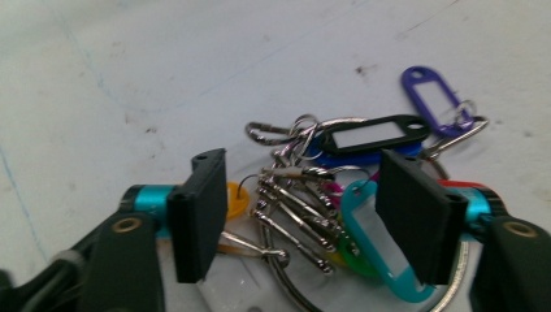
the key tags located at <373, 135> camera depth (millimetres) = 123
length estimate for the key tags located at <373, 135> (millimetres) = 49
